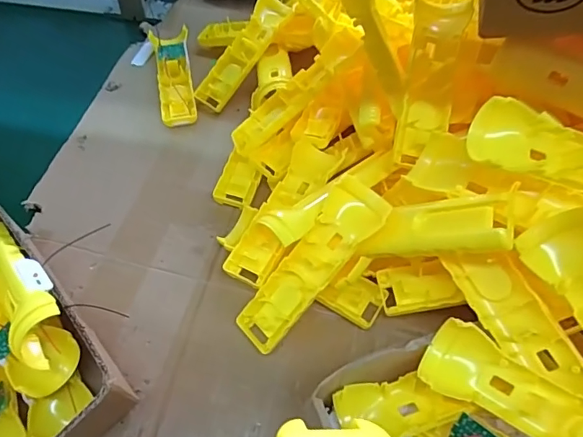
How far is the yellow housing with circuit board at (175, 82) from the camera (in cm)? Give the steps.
Endpoints: (182, 25), (195, 122)
Physical size: about 12.7 cm
Apparent size = sqrt((195 - 182)^2 + (122 - 25)^2) = 98 px
Focal length: about 470 px
Distance from the camera = focal length * physical size / apparent size = 470 * 12.7 / 98 = 60.9 cm
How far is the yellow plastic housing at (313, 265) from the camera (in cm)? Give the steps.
Endpoints: (372, 189), (245, 335)
Physical size: about 16.5 cm
Apparent size = sqrt((372 - 245)^2 + (335 - 189)^2) = 194 px
Distance from the camera = focal length * physical size / apparent size = 470 * 16.5 / 194 = 40.0 cm
